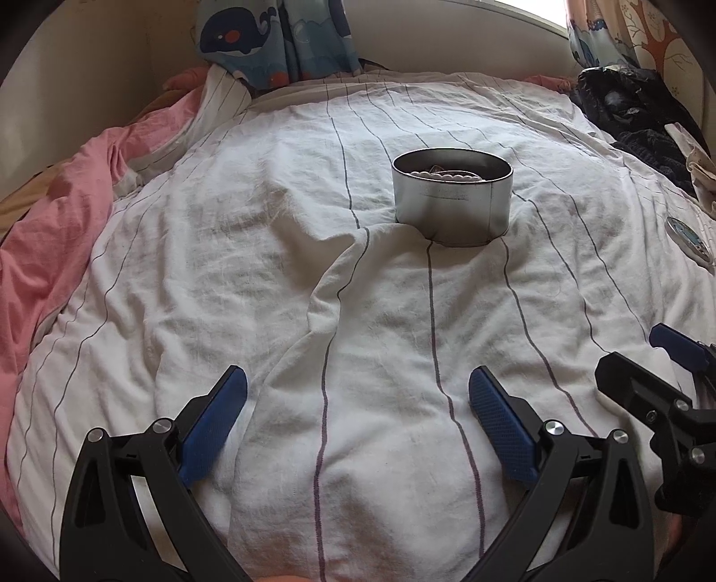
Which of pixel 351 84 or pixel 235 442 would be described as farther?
pixel 351 84

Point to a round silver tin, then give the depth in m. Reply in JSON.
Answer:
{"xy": [452, 197], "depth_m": 0.165}

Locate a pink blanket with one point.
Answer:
[49, 251]

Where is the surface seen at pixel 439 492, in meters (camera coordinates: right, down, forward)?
(0.028, 0.068, 0.072)

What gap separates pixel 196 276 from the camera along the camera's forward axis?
0.551 ft

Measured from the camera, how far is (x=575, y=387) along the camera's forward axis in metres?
0.098

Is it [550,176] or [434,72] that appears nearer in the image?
[550,176]

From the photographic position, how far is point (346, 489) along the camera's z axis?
7.2 centimetres

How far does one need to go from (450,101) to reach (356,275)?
0.686 m

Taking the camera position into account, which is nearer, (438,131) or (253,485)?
(253,485)

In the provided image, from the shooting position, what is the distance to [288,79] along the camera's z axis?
70.5 cm

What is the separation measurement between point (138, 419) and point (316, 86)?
864 millimetres

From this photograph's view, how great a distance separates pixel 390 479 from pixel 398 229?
5.55 inches

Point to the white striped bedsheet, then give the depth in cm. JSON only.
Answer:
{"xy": [269, 251], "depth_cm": 17.5}

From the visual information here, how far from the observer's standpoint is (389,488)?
0.074m

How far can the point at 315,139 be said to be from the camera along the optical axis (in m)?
0.356

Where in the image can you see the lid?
[687,235]

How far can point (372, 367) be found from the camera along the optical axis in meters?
0.120

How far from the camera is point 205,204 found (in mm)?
229

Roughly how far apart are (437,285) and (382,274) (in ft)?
0.105

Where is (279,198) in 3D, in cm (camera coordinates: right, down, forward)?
(-5.9, -7.2, 20.1)
